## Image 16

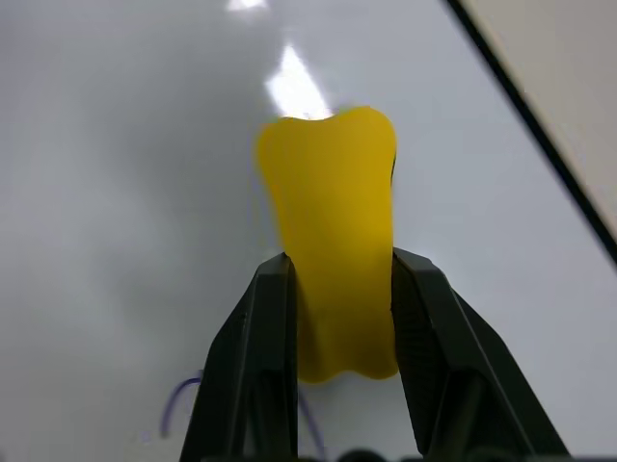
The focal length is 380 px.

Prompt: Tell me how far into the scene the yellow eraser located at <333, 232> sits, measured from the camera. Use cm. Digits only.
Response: 8.9

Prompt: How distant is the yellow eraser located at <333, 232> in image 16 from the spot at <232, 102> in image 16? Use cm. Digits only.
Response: 5.5

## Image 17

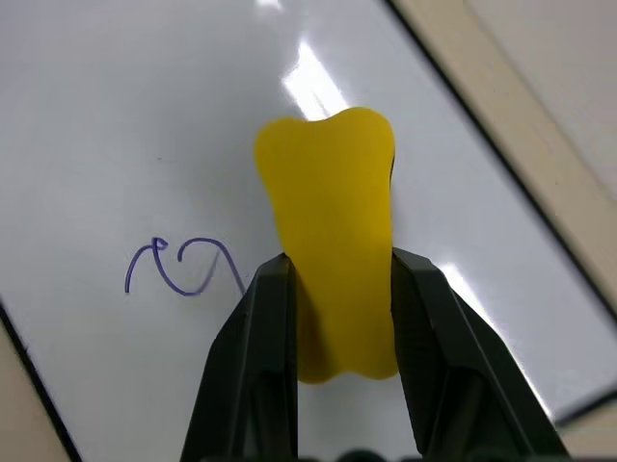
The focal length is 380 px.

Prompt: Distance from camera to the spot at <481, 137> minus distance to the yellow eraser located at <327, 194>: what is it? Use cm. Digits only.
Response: 4.3

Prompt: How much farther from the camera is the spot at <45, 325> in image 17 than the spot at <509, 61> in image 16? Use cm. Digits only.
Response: 4.0

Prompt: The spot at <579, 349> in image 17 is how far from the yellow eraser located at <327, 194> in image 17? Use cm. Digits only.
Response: 10.7

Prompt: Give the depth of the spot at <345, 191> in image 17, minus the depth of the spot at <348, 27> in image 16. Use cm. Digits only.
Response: -2.4

